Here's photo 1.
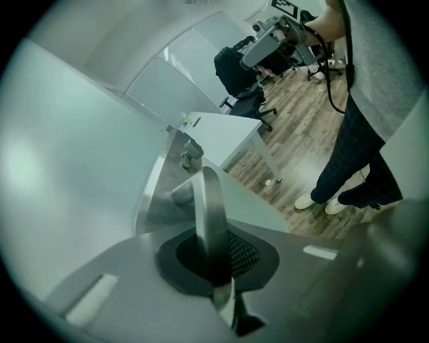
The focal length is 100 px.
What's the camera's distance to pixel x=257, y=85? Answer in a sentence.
The z-distance from the camera to pixel x=257, y=85 is 873 millimetres.
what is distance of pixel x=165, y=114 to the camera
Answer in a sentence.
The scene depth at pixel x=165, y=114 is 1934 millimetres.
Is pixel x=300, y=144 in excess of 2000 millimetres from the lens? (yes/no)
No.
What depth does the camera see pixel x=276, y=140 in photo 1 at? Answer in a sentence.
Pixel x=276, y=140 in photo 1 has a depth from the camera of 1047 millimetres.
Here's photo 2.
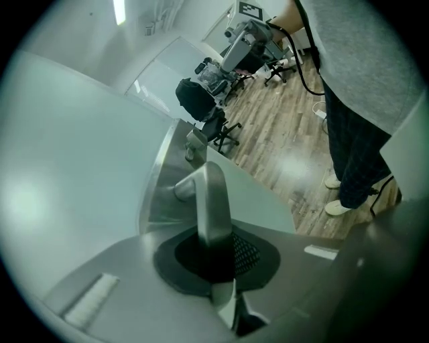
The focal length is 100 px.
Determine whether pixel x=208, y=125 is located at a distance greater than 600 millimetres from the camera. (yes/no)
Yes.
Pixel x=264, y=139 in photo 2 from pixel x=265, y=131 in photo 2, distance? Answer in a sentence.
The real-world distance between pixel x=264, y=139 in photo 2 and pixel x=265, y=131 in photo 2 is approximately 132 millimetres.
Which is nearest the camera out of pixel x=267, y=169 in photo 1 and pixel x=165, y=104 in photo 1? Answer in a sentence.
Of pixel x=165, y=104 in photo 1 and pixel x=267, y=169 in photo 1, the one nearer the lens is pixel x=267, y=169 in photo 1.
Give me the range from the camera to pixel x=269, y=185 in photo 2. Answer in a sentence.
The camera is separated from pixel x=269, y=185 in photo 2 by 878 millimetres.
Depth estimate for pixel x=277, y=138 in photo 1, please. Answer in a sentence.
As far as I can tell, pixel x=277, y=138 in photo 1 is 1045 millimetres from the camera.
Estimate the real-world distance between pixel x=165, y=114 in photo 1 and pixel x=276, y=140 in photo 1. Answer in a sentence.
The actual distance between pixel x=165, y=114 in photo 1 and pixel x=276, y=140 in photo 1 is close to 2208 millimetres.
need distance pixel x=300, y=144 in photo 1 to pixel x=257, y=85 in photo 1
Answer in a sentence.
As the crow flies, pixel x=300, y=144 in photo 1 to pixel x=257, y=85 in photo 1 is 798 millimetres.
